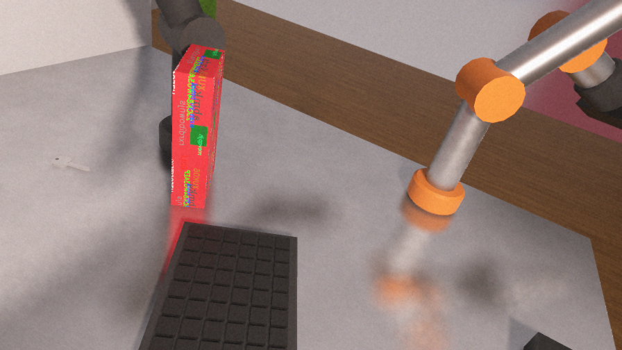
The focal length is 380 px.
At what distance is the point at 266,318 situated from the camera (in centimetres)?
34.7

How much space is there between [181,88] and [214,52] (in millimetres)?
79

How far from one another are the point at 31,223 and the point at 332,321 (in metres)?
0.33

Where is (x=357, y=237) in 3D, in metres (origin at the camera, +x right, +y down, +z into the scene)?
(0.059, 0.081, 0.487)

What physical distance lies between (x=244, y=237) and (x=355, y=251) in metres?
0.14

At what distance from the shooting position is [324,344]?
35.7 cm

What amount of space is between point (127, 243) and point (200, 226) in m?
0.08

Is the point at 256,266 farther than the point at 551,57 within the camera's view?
No

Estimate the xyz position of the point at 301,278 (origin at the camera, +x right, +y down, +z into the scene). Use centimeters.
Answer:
(-1.0, 11.3, 41.4)

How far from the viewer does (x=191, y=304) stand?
341 millimetres

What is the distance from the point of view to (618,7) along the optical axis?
0.42 m

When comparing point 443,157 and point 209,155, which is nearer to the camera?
point 209,155

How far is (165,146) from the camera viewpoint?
0.54 m

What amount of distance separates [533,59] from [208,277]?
445 mm

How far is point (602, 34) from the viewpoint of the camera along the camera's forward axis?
436 mm

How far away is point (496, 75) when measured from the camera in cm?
45.5

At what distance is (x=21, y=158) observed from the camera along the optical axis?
0.47 metres

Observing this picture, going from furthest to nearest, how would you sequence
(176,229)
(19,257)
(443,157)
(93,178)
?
(443,157)
(93,178)
(176,229)
(19,257)

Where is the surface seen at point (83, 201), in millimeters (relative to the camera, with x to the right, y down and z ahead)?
(-261, 31, 435)

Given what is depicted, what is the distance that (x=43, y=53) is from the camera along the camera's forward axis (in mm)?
661

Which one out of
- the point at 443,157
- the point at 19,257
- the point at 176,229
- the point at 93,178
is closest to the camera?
the point at 19,257

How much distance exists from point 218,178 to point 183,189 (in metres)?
0.08

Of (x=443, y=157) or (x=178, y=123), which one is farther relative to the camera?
(x=443, y=157)
